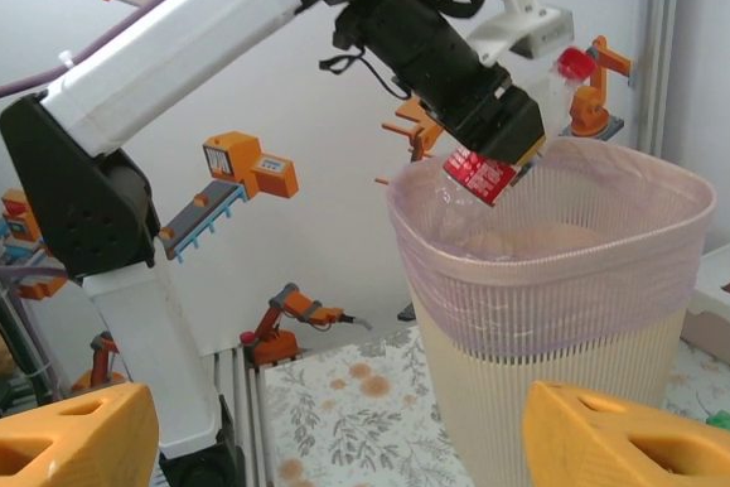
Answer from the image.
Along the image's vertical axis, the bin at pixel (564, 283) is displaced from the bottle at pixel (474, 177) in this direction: down.
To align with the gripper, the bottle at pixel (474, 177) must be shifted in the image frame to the left.
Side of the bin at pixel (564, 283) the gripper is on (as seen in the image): left
